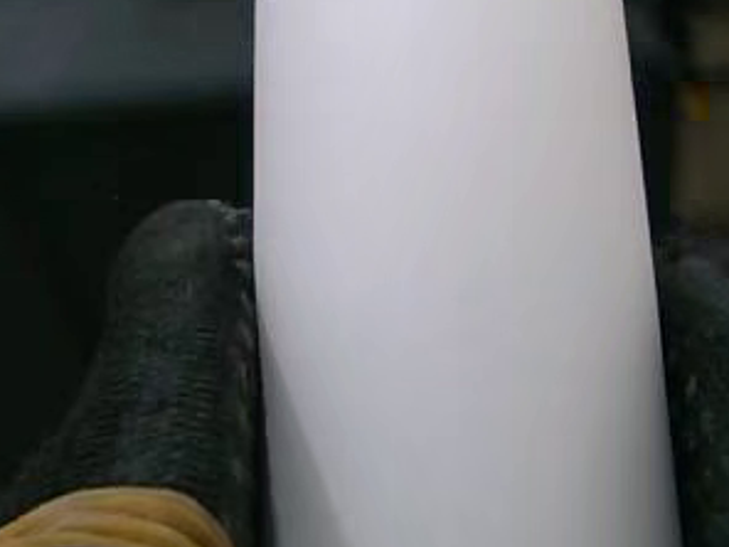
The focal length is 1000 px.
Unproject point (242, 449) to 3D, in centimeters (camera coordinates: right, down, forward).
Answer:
(-0.8, 1.2, 6.8)

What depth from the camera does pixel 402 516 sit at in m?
0.07

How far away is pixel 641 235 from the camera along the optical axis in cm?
8.1

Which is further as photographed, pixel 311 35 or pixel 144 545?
pixel 311 35

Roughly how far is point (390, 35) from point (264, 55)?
0.01 meters

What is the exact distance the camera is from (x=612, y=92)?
0.266 feet

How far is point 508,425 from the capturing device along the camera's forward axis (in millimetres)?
71

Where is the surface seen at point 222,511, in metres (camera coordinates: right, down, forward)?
(-0.009, 0.015, 0.062)

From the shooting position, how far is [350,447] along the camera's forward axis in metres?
0.07

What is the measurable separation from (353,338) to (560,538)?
0.02m

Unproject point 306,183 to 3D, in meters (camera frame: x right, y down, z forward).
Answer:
(-0.005, -0.007, 0.079)

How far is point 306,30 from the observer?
8.1 cm

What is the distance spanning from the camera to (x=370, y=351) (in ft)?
0.24

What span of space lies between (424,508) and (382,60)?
0.110 feet

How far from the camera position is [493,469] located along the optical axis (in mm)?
70

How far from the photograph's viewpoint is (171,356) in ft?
0.23

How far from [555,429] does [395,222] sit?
19 mm

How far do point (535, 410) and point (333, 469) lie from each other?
0.01 metres
